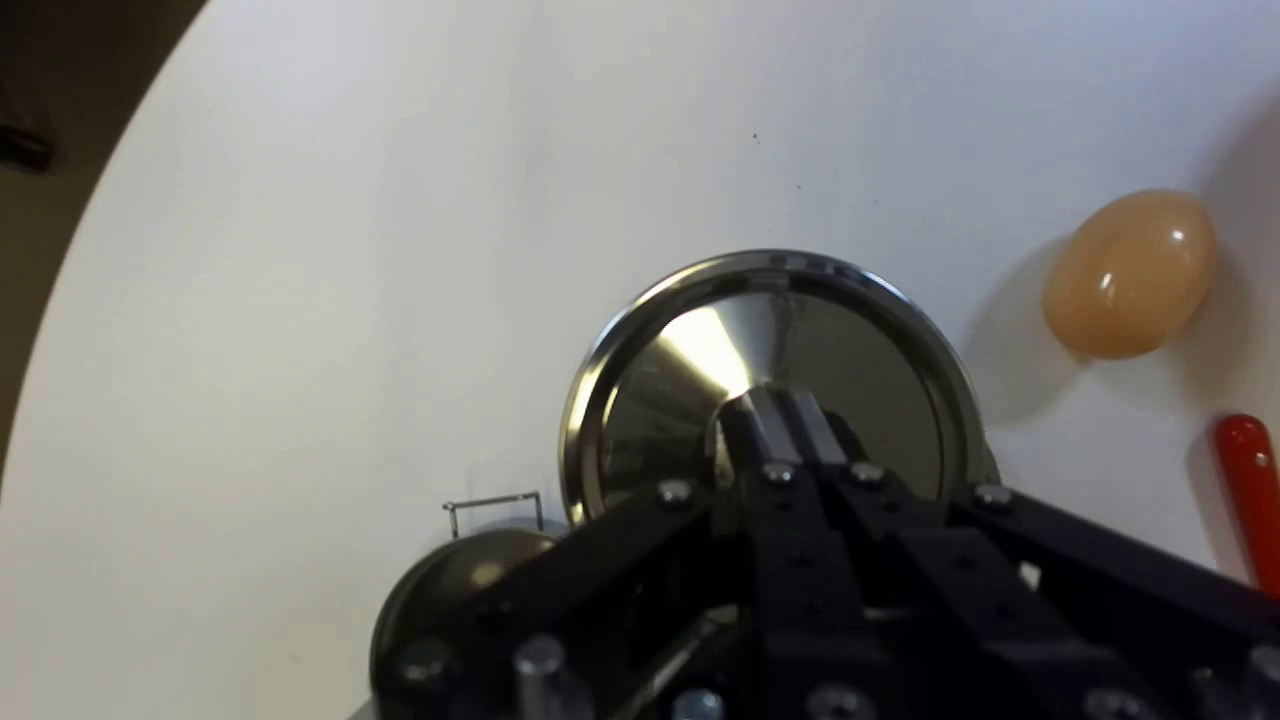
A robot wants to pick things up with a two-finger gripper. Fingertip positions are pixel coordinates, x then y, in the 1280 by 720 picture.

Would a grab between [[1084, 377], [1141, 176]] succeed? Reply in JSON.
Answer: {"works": true}

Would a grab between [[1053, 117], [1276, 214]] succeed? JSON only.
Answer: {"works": false, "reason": "slips"}

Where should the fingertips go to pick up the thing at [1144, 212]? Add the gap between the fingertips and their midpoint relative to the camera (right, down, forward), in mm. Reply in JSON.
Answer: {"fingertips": [[999, 241], [1205, 311]], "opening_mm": 77, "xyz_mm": [162, -31, 260]}

